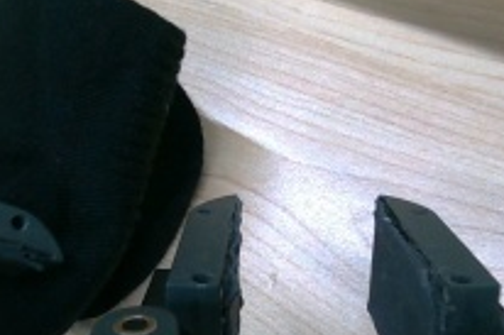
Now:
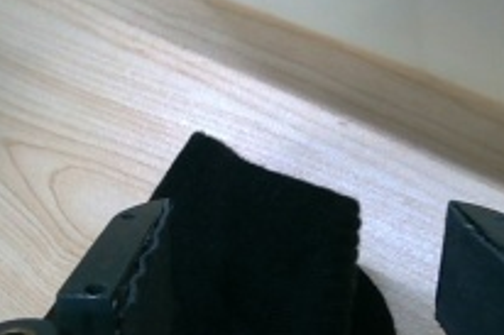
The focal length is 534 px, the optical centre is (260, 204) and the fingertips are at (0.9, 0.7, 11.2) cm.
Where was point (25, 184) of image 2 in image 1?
out of view
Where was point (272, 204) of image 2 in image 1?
[94, 13]
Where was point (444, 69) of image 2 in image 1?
out of view
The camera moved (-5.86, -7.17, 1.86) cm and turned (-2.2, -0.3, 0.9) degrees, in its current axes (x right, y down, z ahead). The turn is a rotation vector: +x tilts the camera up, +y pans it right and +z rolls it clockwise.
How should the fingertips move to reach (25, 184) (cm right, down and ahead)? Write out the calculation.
Match in image 1: out of view, so can't triangulate
Depth ≈ 20.2 cm
Right of the camera = (x - centre x) · depth / focal length = (25 - 260) · 20.2 / 534 = -8.9 cm
Down from the camera = (y - centre y) · depth / focal length = (184 - 204) · 20.2 / 534 = -0.8 cm
Offset = (right, down, depth) - fingertips = (-8.9, -0.8, 20.2) - (0.9, 0.7, 11.2) = (-9.8, -1.5, 9.0) cm
If I closed now, would that point be between the fingertips? no
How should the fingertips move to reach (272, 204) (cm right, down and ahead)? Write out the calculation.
Match in image 1: (94, 13)
Lens distortion: small
With the camera's turn undone = (94, 13) rotated by (2.2, 0.3, -0.9) degrees = (91, -7)
Disparity in y = -7 - 204 = -211 px
Pixels from centre = -7 - 204 = -211 px
Depth = (focal length · move down - pixels from centre · move ahead) / disparity = (534 · (-7.17) - (-211) · 1.86) / (-211) = (-3828.78 - (-392.46)) / (-211) = -3436.32 / (-211) = 16.3 cm
Right of the camera = (x - centre x) · depth / focal length = (272 - 260) · 16.3 / 534 = 0.4 cm
Down from the camera = (y - centre y) · depth / focal length = (204 - 204) · 16.3 / 534 = 0.0 cm
Offset = (right, down, depth) - fingertips = (0.4, 0.0, 16.3) - (0.9, 0.7, 11.2) = (-0.5, -0.7, 5.1) cm
If I closed now, would that point be between the fingertips? no
